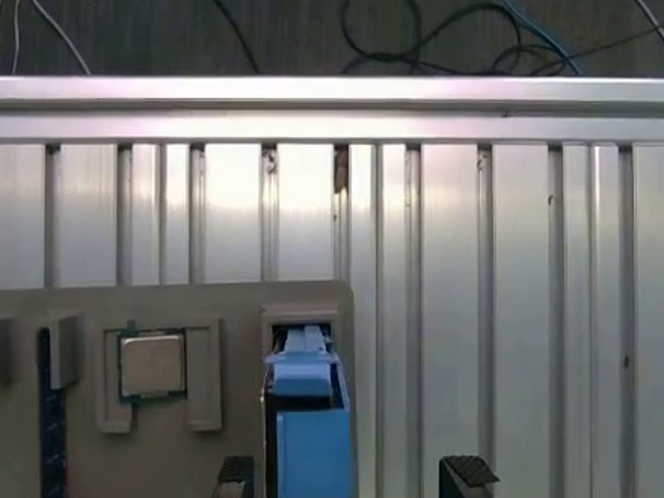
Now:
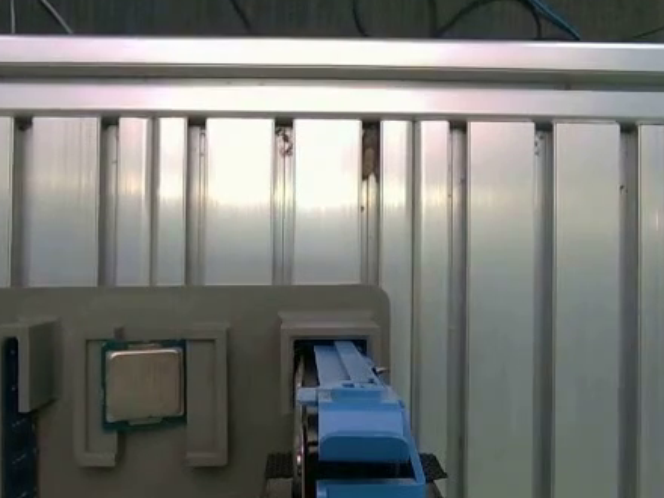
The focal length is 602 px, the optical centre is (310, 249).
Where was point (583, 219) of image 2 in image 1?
[518, 224]
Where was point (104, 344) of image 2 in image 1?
[119, 333]
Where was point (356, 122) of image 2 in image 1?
[329, 146]
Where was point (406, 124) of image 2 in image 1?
[371, 147]
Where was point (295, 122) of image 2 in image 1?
[278, 146]
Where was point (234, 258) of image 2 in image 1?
[229, 260]
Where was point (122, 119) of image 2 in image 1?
[135, 145]
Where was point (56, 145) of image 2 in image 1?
[80, 168]
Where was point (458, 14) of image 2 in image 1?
[441, 24]
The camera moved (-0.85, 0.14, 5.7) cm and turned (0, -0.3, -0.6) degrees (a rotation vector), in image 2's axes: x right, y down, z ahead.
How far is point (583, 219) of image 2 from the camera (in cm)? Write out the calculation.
Match in image 1: (518, 224)
Lens distortion: small
With the camera's turn undone = (518, 224) rotated by (0, 0.3, 0.6) degrees = (522, 226)
Shift in x = 522 − 583 = -61 px
Pixels from centre = 522 − 310 = 212 px
Depth = (focal length × move right − pixels from centre × move ahead) ÷ shift = (602 × (-0.85) − 212 × 5.7) ÷ (-61) = (-511.7 − 1208.4) ÷ (-61) = -1720.1 ÷ (-61) = 28.2 cm
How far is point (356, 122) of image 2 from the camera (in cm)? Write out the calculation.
Match in image 1: (329, 146)
Lens distortion: small
With the camera's turn undone = (329, 146) rotated by (0, 0.3, 0.6) degrees = (333, 146)
Shift in y = 146 − 122 = 24 px
Pixels from centre = 146 − 249 = -103 px
Depth = (focal length × move down − pixels from centre × move ahead) ÷ shift = (602 × 0.14 − (-103) × 5.7) ÷ 24 = (84.28 − (-587.1)) ÷ 24 = 671.38 ÷ 24 = 28.0 cm
